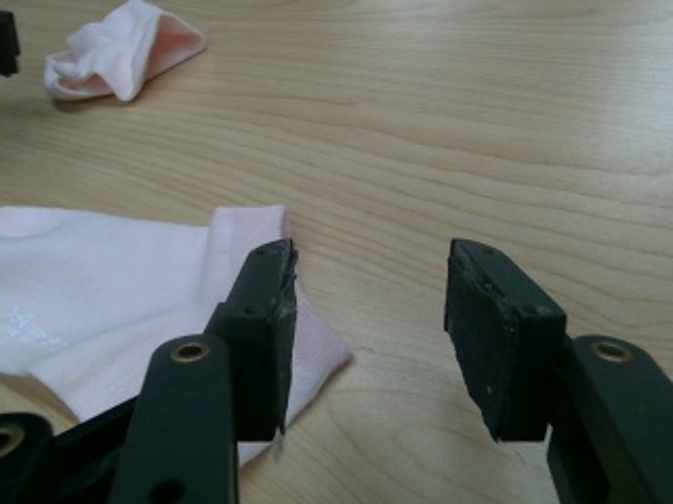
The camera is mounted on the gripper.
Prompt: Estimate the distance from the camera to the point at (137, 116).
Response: Approximately 25.1cm

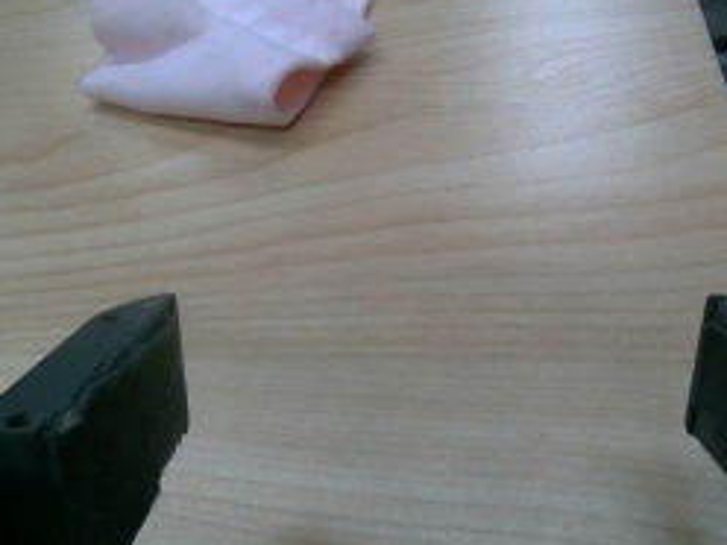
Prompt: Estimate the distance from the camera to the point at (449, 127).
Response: Approximately 18.4cm

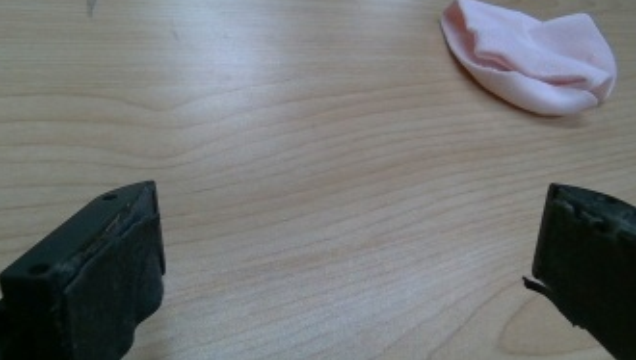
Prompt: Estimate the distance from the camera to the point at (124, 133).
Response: Approximately 14.5cm

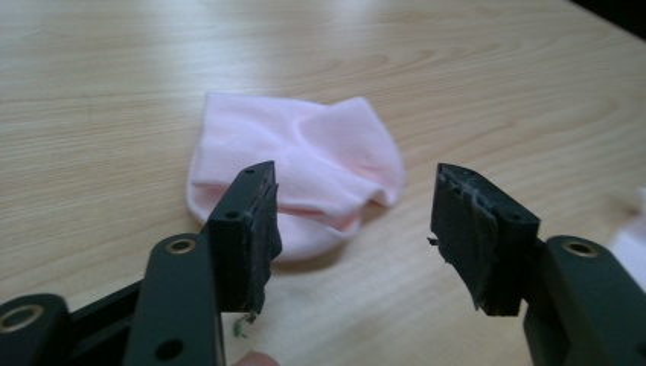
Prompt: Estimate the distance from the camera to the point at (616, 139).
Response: Approximately 24.4cm

